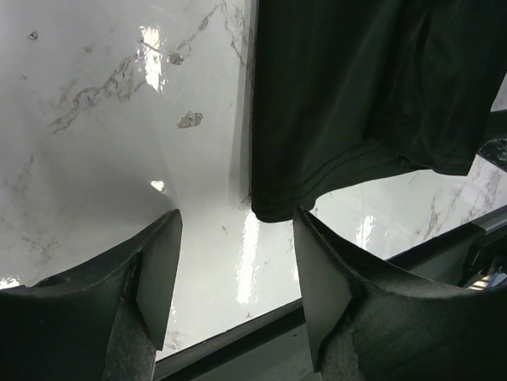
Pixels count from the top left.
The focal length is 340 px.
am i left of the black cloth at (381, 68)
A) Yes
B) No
A)
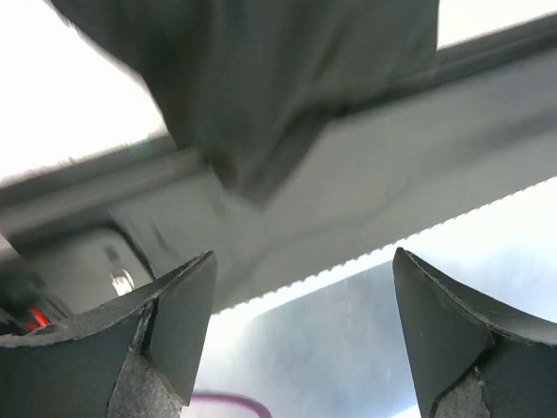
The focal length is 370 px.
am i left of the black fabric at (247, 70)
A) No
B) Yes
A)
